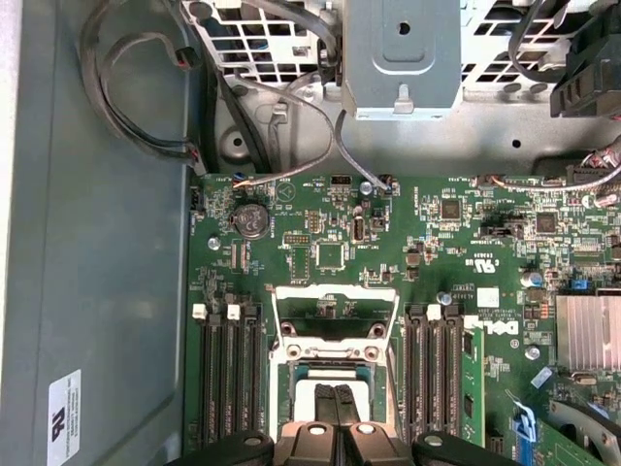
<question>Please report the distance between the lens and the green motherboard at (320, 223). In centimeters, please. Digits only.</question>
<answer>23.9</answer>
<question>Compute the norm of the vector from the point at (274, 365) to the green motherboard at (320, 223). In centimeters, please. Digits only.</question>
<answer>9.1</answer>
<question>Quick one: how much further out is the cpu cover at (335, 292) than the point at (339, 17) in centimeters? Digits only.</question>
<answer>5.5</answer>
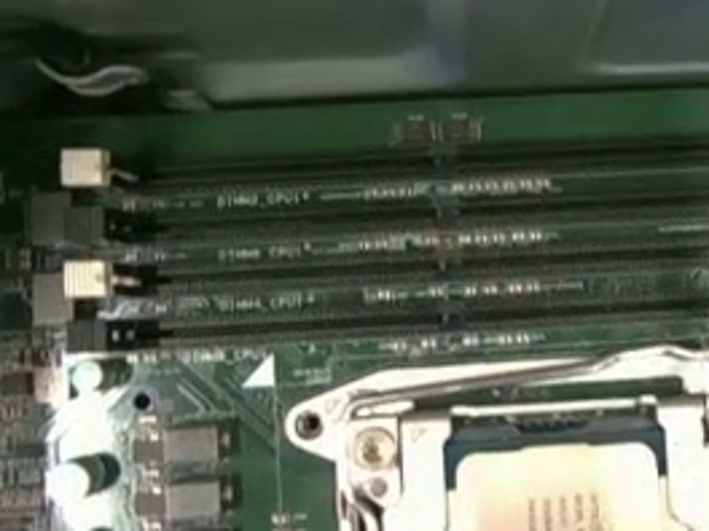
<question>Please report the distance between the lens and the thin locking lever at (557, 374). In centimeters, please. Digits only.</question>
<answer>20.4</answer>
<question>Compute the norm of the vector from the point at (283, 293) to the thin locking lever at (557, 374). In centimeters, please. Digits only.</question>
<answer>5.6</answer>
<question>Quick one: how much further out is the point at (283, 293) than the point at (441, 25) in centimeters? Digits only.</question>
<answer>3.8</answer>
